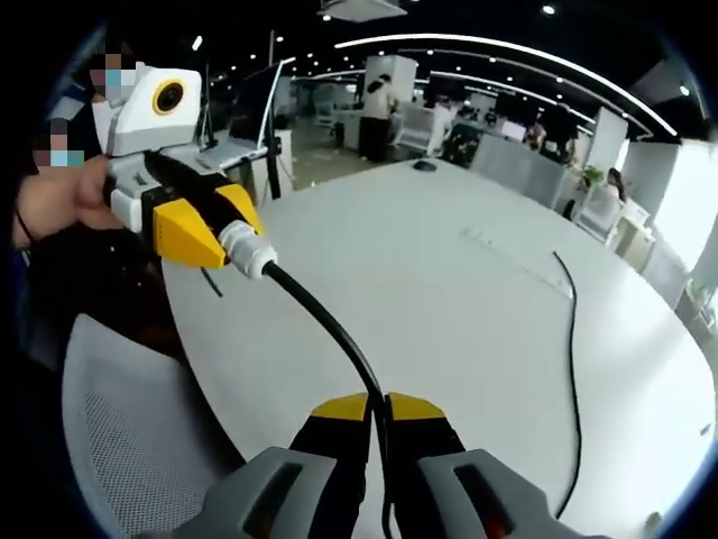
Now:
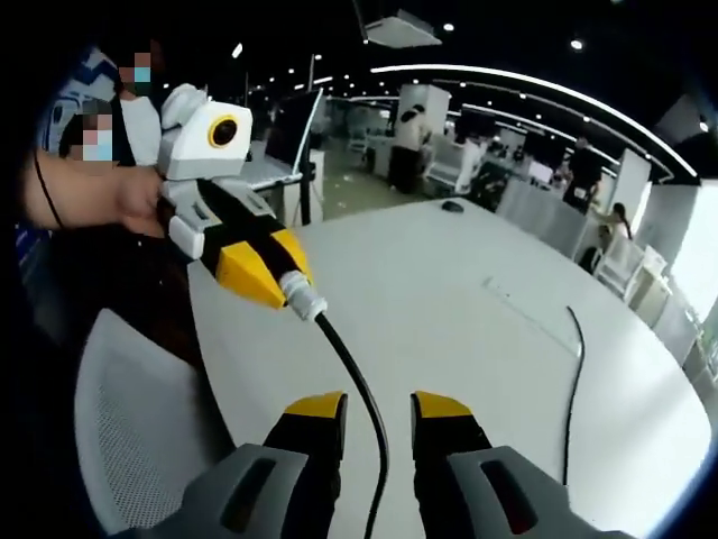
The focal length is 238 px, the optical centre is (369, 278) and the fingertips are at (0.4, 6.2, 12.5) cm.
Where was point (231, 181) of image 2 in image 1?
[180, 149]
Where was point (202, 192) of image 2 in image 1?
[147, 163]
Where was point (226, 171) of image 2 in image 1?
[175, 140]
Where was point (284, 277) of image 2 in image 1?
[224, 230]
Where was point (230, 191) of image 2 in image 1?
[178, 158]
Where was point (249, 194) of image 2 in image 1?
[198, 158]
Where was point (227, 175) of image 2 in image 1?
[176, 144]
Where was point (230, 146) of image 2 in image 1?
[176, 112]
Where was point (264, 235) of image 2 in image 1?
[208, 192]
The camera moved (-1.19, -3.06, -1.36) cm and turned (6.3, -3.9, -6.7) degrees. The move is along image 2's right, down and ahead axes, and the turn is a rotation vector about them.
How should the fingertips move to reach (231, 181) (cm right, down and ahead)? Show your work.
Match in image 1: (180, 149)
Lens distortion: too large to triangulate
Estimated depth ≈ 16.9 cm
Right of the camera ≈ -12.0 cm
Down from the camera ≈ -8.5 cm
Offset = (right, down, depth) − fingertips = (-12.0, -8.5, 16.9) − (0.4, 6.2, 12.5) = (-12.4, -14.7, 4.4) cm
Would closing now pinch that exact spot? no
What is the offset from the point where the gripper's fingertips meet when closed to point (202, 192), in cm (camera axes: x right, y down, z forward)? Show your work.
Match in image 1: (147, 163)
Lens distortion: too large to triangulate
Estimated depth ≈ 14.4 cm
Right of the camera ≈ -13.2 cm
Down from the camera ≈ -6.8 cm
Offset = (right, down, depth) − fingertips = (-13.2, -6.8, 14.4) − (0.4, 6.2, 12.5) = (-13.6, -13.0, 1.9) cm
Would closing now pinch that exact spot? no
